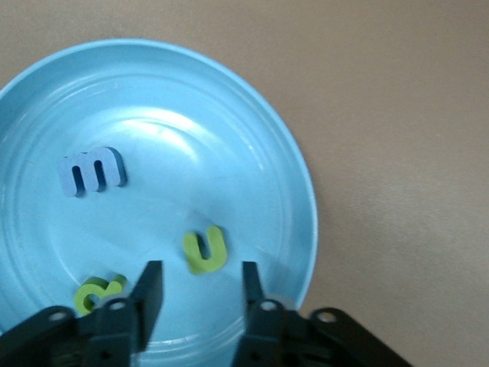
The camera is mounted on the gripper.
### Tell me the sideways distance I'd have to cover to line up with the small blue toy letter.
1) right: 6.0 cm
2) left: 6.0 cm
2)

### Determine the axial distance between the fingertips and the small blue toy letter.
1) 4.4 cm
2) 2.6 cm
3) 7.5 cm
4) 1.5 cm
2)

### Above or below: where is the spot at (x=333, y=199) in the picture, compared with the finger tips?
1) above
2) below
1)

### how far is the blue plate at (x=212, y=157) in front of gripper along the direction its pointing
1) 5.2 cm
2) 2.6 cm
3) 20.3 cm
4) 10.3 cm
2)

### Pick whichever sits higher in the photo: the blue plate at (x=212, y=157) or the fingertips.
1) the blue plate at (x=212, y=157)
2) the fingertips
1)

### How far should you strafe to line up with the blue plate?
Right: 0.5 cm

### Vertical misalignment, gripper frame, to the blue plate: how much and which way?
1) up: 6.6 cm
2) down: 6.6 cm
1)

